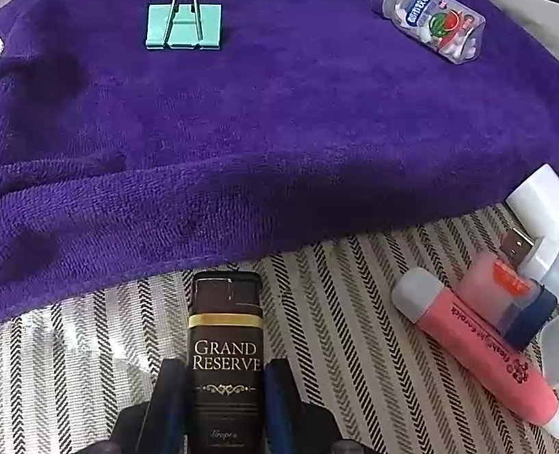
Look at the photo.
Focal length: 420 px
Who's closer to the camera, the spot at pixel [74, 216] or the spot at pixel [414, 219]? the spot at pixel [74, 216]
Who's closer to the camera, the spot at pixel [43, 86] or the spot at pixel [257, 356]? the spot at pixel [257, 356]
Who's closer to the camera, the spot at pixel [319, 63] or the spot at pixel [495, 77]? the spot at pixel [319, 63]
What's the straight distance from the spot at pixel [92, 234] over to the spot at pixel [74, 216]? 0.9cm
